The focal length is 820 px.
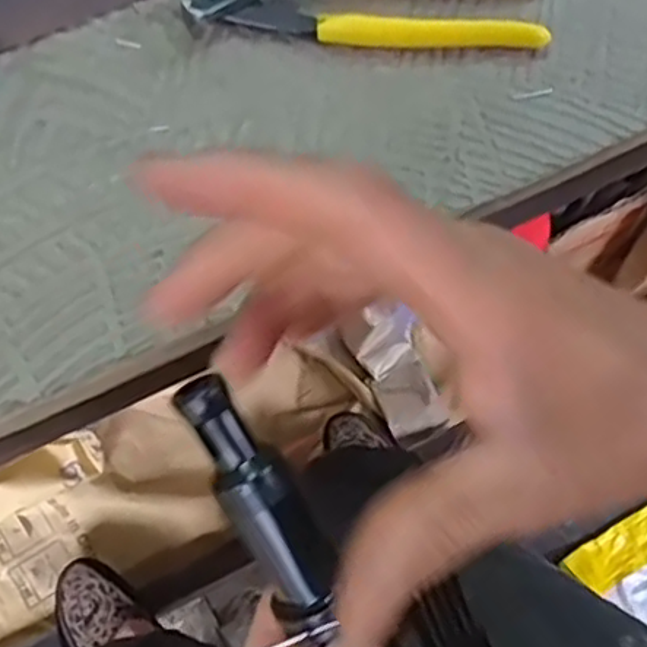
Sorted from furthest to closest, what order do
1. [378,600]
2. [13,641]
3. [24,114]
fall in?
[13,641]
[24,114]
[378,600]

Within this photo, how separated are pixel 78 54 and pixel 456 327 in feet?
0.907

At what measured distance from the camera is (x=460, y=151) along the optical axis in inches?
13.93

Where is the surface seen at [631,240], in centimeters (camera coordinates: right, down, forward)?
(42.9, -11.6, 112.8)

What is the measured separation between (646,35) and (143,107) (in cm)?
23.7

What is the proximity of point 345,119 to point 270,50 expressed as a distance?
0.168ft

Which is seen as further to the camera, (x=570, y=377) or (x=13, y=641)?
(x=13, y=641)

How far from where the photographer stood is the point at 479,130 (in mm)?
359

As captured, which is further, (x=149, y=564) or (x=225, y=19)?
(x=149, y=564)

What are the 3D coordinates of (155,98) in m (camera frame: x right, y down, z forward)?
(-0.074, -0.099, 0.364)

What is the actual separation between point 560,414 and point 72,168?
24.8 cm

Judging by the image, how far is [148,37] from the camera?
380 mm

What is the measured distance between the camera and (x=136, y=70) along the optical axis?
0.371 meters

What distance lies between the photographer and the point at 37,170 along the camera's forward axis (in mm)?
347

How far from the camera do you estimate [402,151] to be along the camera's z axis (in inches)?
13.99

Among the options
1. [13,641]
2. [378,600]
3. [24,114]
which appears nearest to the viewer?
[378,600]

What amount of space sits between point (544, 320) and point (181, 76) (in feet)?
0.824

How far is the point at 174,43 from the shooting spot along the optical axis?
379 millimetres

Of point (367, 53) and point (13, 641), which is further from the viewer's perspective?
point (13, 641)

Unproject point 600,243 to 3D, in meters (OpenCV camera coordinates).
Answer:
(0.370, -0.107, 1.084)

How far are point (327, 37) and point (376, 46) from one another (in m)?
0.023

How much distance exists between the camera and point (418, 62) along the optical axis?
376 millimetres

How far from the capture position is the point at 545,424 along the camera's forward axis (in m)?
0.174
